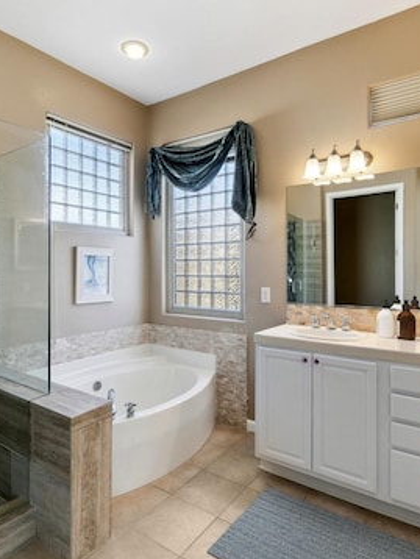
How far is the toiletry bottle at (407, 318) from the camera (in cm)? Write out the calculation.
Edge pixels: (406, 301), (406, 340)
Physical span ≈ 23.1 cm
Span in the image = 340 - 301 = 39 px
Focal length ≈ 360 px
Depth = focal length * physical span / span in the image = 360 * 23.1 / 39 = 213.2 cm
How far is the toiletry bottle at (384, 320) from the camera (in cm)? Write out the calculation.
Edge pixels: (386, 305), (385, 338)
Physical span ≈ 20.0 cm
Span in the image = sqrt((386 - 385)^2 + (338 - 305)^2) = 33 px
Depth = focal length * physical span / span in the image = 360 * 20.0 / 33 = 218.2 cm
